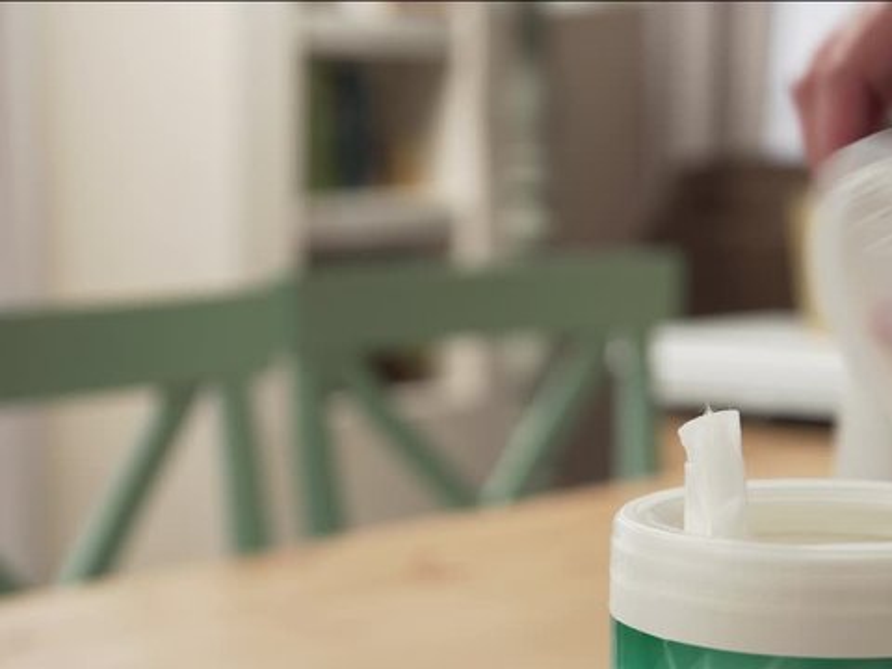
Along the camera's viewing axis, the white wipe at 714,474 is 61.6 centimetres out.
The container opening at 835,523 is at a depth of 64.5 centimetres.
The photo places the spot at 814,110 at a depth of 83.1 centimetres.
